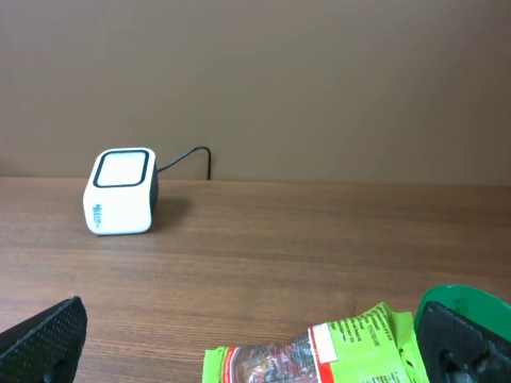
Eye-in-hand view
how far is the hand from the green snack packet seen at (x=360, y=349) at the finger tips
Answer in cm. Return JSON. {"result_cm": 16.8}
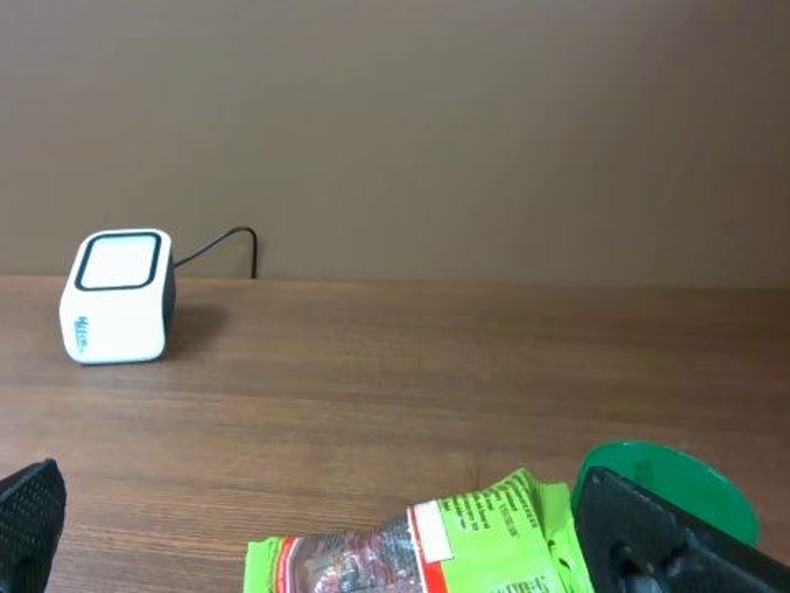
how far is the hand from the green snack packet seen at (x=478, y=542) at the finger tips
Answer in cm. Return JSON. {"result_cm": 16.7}
